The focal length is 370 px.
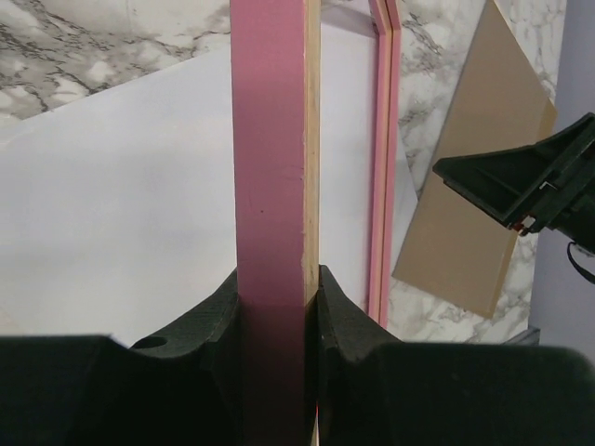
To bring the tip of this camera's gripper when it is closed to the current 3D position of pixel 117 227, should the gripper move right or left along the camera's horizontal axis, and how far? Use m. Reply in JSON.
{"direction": "left", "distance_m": 0.125}

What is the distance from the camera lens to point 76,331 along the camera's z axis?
255 millimetres

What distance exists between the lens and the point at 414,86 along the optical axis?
0.431 m

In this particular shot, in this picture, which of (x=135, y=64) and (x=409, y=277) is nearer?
(x=135, y=64)

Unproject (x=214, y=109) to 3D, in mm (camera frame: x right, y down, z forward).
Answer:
(-69, -95, 291)

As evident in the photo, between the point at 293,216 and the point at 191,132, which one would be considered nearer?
the point at 293,216

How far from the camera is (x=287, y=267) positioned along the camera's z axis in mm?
100

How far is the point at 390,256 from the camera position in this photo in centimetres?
43.4

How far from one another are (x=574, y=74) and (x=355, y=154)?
560mm

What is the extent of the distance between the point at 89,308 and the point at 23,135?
12.2 centimetres

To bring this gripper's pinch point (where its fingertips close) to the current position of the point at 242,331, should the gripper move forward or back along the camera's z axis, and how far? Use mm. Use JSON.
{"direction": "back", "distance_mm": 44}

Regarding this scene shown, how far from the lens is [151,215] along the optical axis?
274 mm

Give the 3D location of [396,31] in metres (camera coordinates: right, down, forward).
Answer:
(0.100, -0.204, 0.376)

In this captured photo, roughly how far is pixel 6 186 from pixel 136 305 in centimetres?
11.5

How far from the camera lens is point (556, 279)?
726 mm

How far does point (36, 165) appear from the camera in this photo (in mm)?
228

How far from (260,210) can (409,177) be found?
1.260ft

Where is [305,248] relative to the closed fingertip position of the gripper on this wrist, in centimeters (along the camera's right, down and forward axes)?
(0.8, -1.3, -5.0)

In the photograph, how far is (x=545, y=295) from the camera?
0.747m

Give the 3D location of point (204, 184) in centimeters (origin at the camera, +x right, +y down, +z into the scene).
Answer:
(-7.8, -3.5, 29.5)

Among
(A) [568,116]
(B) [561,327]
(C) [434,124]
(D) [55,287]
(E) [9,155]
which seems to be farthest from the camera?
(B) [561,327]

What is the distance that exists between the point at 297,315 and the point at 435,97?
438 mm

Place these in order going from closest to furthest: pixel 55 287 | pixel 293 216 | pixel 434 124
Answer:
pixel 293 216 < pixel 55 287 < pixel 434 124

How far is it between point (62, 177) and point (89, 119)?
0.138 feet

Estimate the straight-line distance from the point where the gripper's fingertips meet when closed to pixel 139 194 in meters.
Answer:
0.168

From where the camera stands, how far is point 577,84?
661mm
